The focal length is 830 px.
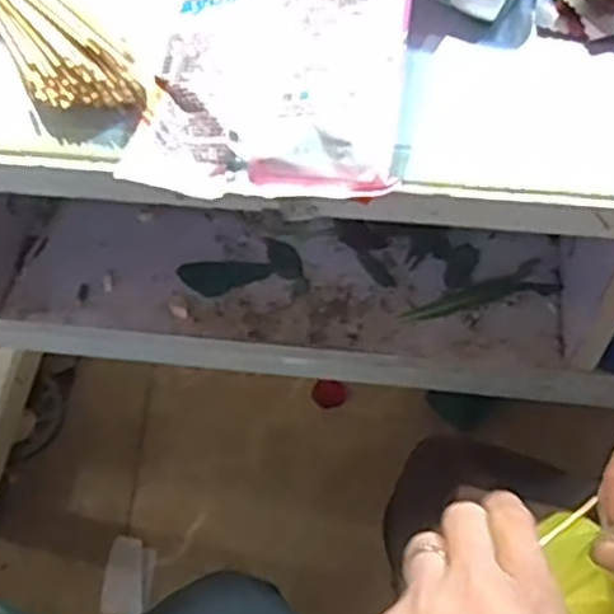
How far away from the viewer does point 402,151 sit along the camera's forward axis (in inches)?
15.43

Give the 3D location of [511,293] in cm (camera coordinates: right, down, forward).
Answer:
(13.2, -0.9, 53.6)

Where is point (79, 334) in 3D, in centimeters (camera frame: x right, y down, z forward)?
(-15.1, 1.8, 55.6)

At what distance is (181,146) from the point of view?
1.272 ft

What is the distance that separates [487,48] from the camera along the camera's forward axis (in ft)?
1.401

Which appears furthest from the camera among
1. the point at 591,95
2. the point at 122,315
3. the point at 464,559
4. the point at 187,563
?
the point at 187,563

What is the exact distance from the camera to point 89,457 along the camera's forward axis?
114.7 centimetres

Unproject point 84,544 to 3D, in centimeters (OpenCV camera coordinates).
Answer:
(-29.0, 30.9, 109.8)

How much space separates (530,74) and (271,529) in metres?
0.783

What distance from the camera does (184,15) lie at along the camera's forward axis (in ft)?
1.309

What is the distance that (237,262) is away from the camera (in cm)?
56.2

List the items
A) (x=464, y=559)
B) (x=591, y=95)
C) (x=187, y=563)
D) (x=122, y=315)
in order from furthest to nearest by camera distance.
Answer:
(x=187, y=563)
(x=122, y=315)
(x=591, y=95)
(x=464, y=559)

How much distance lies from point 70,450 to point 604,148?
36.59 inches

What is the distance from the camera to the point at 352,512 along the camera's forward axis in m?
1.082

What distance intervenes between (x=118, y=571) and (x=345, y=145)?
82.1cm

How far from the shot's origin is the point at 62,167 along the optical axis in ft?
1.319

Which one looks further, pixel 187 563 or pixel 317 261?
pixel 187 563

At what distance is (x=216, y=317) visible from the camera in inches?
21.33

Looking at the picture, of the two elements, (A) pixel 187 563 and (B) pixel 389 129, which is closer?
(B) pixel 389 129

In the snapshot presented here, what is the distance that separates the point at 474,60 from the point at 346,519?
767mm

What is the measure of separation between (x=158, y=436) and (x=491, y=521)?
83.5 centimetres

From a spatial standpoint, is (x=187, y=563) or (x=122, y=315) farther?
(x=187, y=563)
